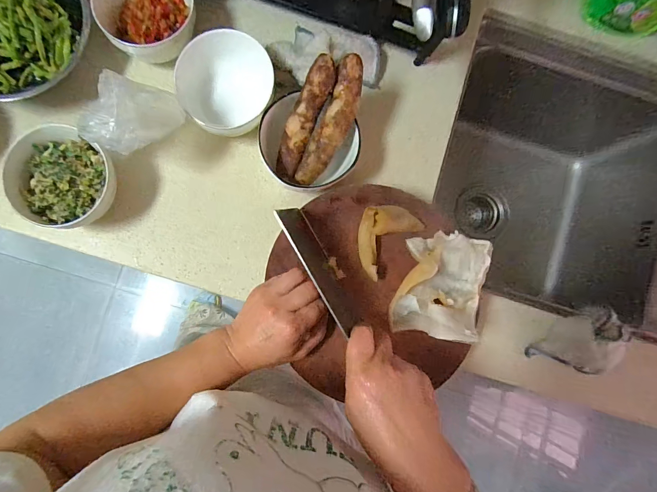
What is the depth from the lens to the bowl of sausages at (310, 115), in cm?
39.1
